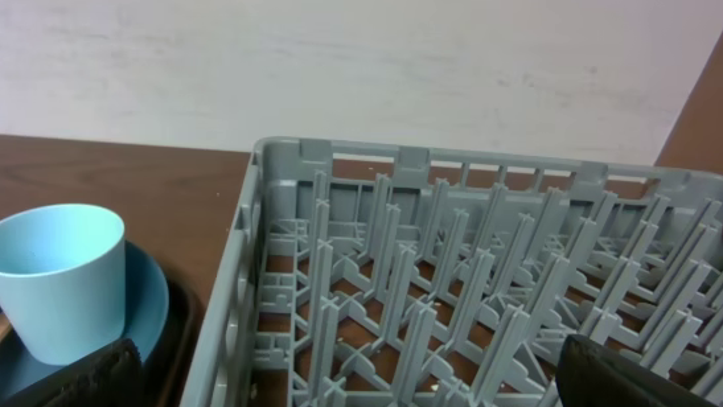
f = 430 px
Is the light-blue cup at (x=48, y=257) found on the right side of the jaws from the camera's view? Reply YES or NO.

NO

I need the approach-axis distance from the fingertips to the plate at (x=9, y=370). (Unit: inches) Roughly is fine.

5 inches

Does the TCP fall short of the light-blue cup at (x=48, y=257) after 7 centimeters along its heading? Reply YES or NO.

YES

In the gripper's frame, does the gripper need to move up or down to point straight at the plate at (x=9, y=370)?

down

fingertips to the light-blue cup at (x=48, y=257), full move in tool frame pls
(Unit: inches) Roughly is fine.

left by 8 inches, down by 3 inches and forward by 7 inches

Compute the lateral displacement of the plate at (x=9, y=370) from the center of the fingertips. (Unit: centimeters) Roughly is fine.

left by 21 centimeters

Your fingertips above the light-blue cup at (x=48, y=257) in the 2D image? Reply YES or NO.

NO

